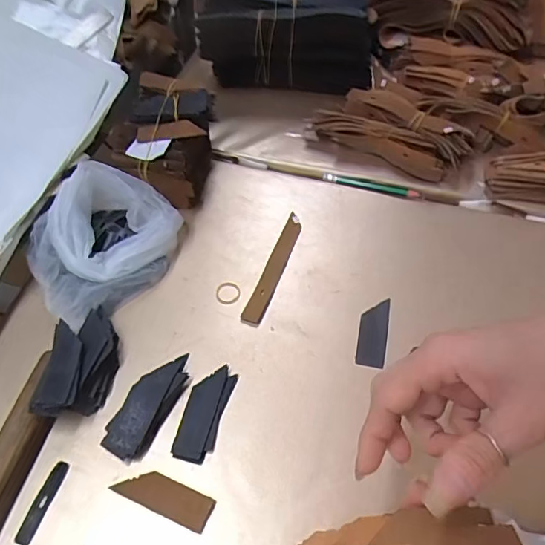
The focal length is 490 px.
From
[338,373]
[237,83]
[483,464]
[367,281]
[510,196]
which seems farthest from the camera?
[237,83]

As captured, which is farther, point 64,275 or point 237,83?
point 237,83

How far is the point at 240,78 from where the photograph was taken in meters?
0.593

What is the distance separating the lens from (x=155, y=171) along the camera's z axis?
450 mm

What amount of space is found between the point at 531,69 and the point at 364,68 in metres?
0.176

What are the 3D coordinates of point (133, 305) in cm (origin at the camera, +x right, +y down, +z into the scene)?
(-11.9, 2.8, 41.7)

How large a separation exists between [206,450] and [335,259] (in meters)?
0.201

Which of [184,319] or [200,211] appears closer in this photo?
[184,319]

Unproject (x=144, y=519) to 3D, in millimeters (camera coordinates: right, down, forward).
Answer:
(-84, 162, 321)

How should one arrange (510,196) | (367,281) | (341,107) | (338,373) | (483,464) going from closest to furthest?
(483,464), (338,373), (367,281), (510,196), (341,107)

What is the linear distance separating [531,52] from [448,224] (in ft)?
1.042

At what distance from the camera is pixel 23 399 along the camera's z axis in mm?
346

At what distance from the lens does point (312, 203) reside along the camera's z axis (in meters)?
0.489

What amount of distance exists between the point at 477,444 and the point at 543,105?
438mm

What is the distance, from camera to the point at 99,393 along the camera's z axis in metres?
0.365

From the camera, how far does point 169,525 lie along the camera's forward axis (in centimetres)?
31.9

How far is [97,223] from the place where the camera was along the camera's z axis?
1.511 feet

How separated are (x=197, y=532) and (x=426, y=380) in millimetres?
184

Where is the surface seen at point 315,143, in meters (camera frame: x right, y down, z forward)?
(0.048, -0.141, 0.536)

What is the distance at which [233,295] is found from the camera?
42.4cm

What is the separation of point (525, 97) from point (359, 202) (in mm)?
206

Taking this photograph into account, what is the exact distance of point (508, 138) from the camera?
51.6 centimetres

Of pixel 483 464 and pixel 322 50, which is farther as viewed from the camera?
pixel 322 50
